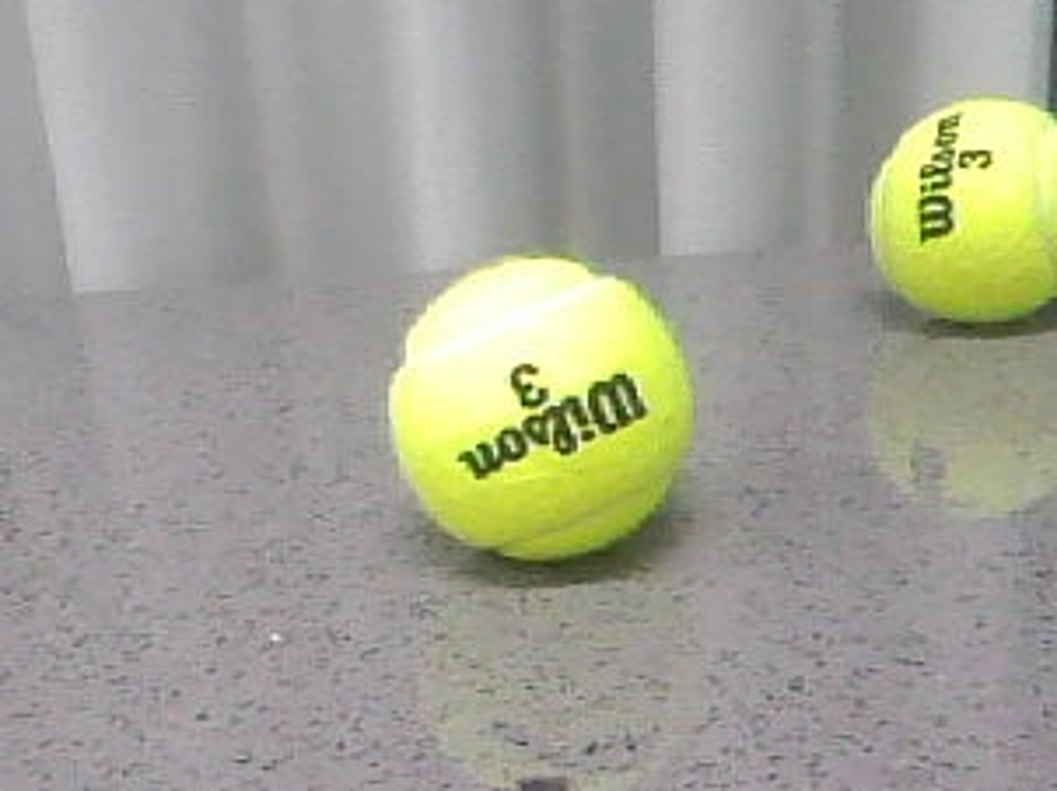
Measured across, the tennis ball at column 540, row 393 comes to 7 cm.
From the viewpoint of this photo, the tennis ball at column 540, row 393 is 36 cm away.
